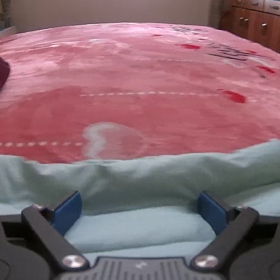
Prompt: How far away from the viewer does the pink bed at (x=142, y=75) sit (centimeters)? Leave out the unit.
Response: 42.4

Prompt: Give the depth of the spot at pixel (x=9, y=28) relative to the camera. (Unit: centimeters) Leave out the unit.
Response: 152.4

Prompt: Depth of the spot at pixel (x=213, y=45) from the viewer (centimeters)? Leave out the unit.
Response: 68.5

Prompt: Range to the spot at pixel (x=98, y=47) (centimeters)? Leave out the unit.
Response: 60.0

